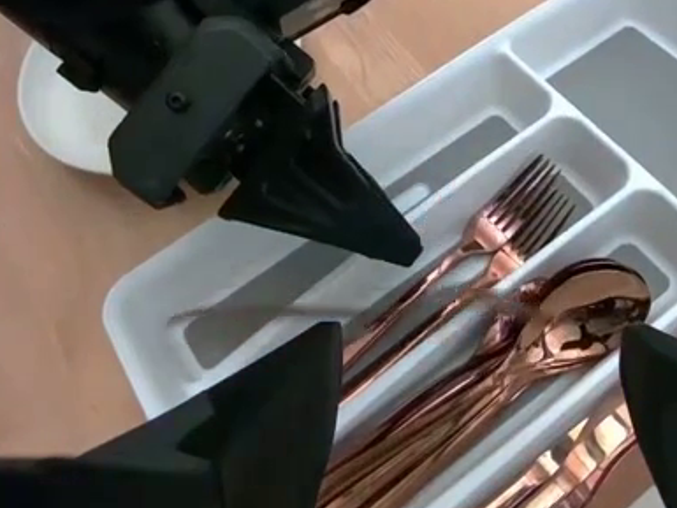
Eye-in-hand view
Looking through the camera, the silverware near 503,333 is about 26 centimeters away.
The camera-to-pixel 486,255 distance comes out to 31 centimeters.
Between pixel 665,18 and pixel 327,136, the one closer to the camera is pixel 327,136.
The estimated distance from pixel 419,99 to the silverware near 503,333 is 14 centimeters.
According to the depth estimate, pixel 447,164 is 34 centimeters from the camera.
